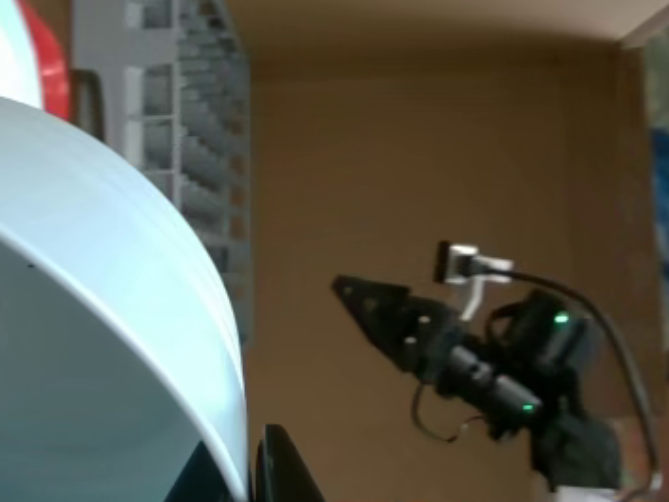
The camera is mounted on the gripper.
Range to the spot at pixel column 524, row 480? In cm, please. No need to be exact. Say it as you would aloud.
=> One hundred eight centimetres
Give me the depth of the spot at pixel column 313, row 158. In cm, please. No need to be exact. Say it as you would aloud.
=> One hundred nine centimetres
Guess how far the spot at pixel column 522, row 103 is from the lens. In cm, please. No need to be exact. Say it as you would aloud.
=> One hundred eight centimetres
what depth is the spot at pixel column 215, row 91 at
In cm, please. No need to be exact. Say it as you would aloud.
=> Eighty centimetres
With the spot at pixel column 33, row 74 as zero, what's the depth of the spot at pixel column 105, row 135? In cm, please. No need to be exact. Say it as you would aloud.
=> Twelve centimetres
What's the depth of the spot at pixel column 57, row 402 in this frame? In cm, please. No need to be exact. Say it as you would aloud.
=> Thirteen centimetres
